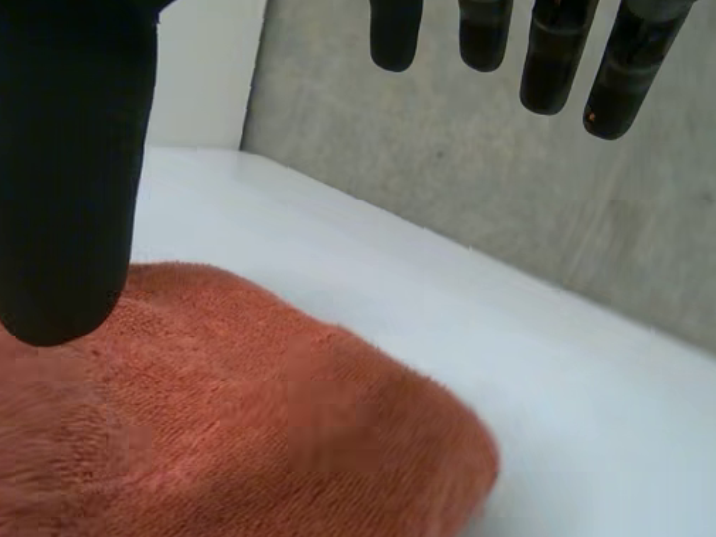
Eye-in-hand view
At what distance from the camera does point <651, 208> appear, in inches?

approximately 22.9 in

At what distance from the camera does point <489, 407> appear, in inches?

approximately 13.7 in

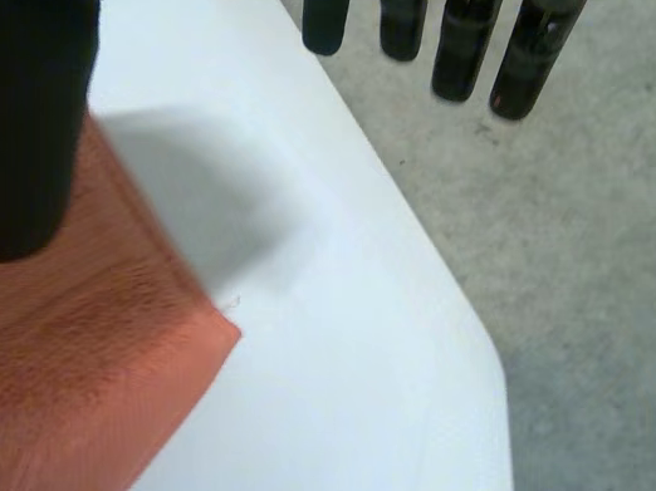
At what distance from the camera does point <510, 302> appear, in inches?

approximately 22.1 in

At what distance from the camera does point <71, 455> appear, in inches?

approximately 5.1 in

